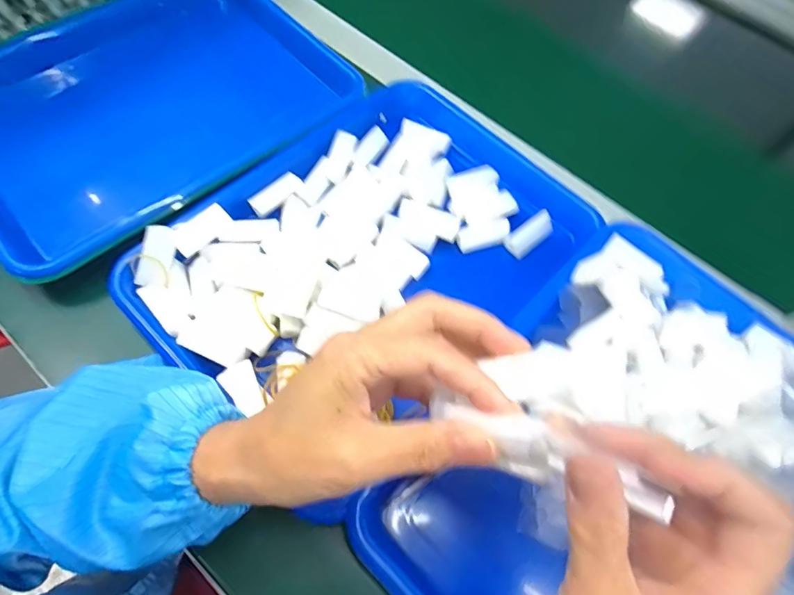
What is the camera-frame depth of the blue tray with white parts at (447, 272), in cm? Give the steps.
Opposite edges: (165, 362), (508, 144)
True size across the line of sight ≈ 32.5 cm
Size in pixels = √((508 − 165)² + (362 − 144)²) = 406 px
Focal length ≈ 470 px
Depth = focal length × true size ÷ size in pixels = 470 × 32.5 ÷ 406 = 37.6 cm
